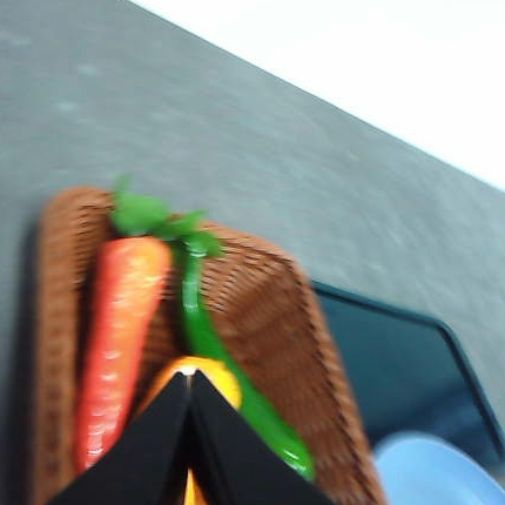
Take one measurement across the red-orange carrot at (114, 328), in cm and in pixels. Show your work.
Real size ≈ 12.4 cm
Opposite edges: (75, 467), (141, 236)
Size in the image = √((141 - 75)² + (467 - 236)²) = 240 px
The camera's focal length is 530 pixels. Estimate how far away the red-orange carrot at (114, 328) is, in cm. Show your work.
Distance from the camera = focal length · real size / size in the image = 530 · 12.4 / 240 = 27.4 cm
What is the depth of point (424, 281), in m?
0.644
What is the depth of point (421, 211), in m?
0.783
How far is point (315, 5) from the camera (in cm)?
72.5
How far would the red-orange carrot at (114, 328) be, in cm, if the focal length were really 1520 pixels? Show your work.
Distance from the camera = focal length · real size / size in the image = 1520 · 12.4 / 240 = 78.5 cm
